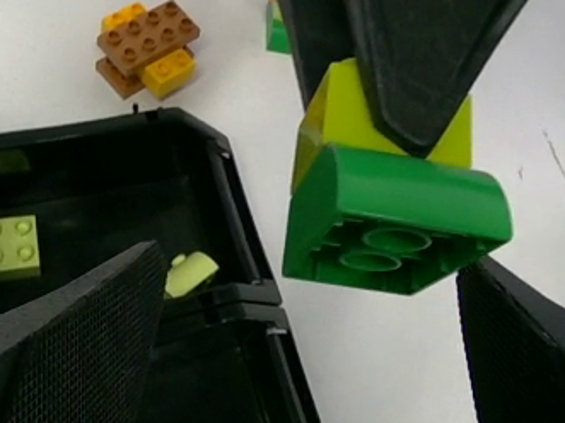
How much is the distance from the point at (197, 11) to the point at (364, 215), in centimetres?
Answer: 44.9 cm
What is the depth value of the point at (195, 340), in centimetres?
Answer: 40.2 cm
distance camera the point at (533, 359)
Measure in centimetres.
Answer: 9.6 cm
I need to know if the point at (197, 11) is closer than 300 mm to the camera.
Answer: No
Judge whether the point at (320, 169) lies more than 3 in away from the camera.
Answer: Yes
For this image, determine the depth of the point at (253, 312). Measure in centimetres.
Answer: 36.8 cm
